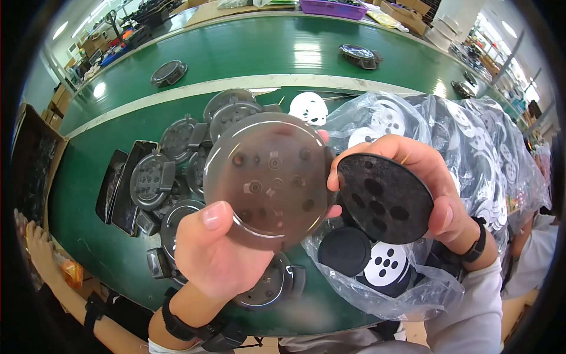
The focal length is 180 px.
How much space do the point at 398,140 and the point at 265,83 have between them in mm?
280

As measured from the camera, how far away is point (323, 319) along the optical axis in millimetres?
176

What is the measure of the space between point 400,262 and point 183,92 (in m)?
0.475

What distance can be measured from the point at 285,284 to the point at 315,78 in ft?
1.132

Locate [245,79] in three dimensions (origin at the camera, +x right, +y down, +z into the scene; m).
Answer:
(-0.083, -0.182, 0.312)

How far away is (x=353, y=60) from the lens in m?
0.358

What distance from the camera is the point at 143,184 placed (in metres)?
0.216

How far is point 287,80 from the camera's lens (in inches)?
12.25

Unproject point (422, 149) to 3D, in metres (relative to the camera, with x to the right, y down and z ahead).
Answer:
(0.090, -0.016, 0.097)

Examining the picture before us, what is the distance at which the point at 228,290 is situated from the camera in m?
0.106

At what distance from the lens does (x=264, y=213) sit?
11.6cm

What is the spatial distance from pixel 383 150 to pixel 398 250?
0.161m

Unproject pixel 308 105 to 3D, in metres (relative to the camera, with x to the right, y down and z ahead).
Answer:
(0.032, -0.110, 0.280)

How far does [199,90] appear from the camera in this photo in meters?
0.305

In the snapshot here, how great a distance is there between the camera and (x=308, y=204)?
0.127m

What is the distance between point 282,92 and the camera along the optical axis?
299 mm
